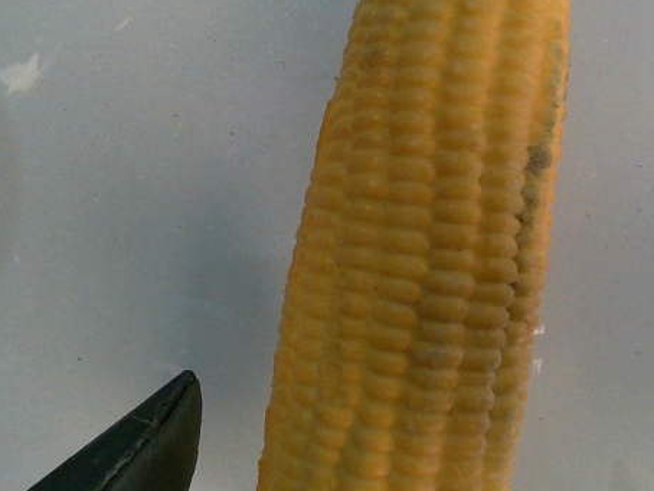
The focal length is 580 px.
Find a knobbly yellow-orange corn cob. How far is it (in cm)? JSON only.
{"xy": [418, 203], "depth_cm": 8.9}
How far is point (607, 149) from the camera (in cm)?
13.2
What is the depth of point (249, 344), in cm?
14.6
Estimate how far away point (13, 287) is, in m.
0.15
